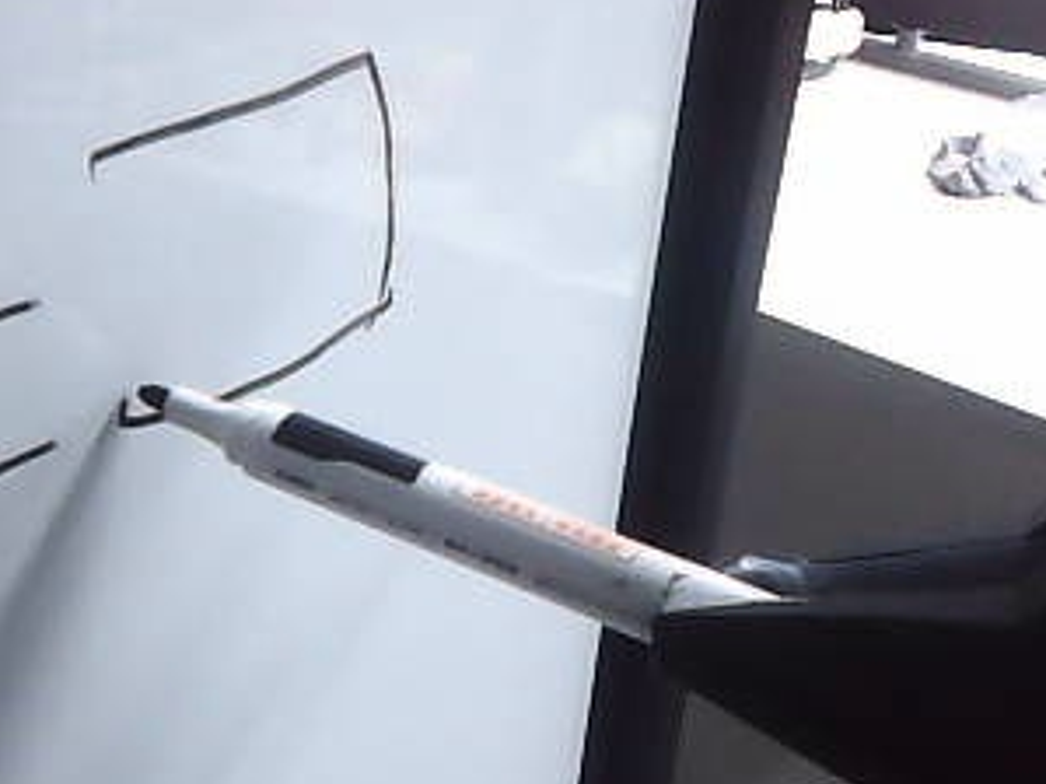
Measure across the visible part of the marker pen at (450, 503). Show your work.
Physical span ≈ 1.5 cm
Edge pixels: (431, 556), (462, 474)
Apparent span = √((462 − 431)² + (556 − 474)²) = 88 px
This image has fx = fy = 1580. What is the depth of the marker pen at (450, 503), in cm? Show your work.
Depth = focal length × physical span / apparent span = 1580 × 1.5 / 88 = 26.9 cm
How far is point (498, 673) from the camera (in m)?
0.459
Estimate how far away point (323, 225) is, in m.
0.329
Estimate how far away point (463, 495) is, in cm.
27.7
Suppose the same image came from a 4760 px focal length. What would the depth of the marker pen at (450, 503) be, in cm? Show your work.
Depth = focal length × physical span / apparent span = 4760 × 1.5 / 88 = 81.1 cm
